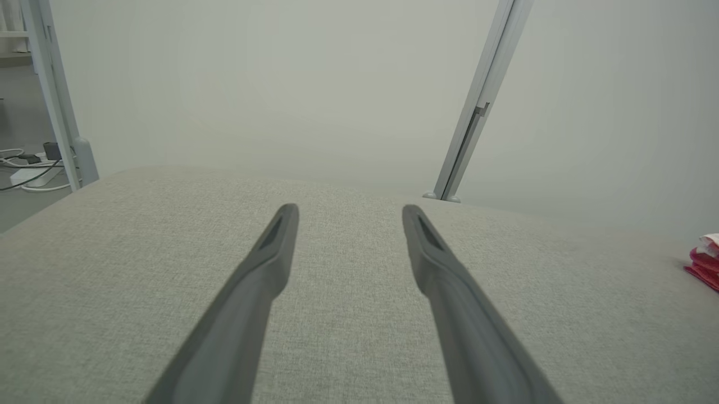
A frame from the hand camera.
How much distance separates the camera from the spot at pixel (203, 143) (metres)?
0.737 metres.
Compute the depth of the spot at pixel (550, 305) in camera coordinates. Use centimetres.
27.4 centimetres.
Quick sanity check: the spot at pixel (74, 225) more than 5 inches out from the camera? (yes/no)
Yes.
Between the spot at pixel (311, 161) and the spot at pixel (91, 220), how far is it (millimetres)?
504 millimetres.
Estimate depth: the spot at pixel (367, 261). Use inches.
11.4 inches.
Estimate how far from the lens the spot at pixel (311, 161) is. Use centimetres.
75.3 centimetres.
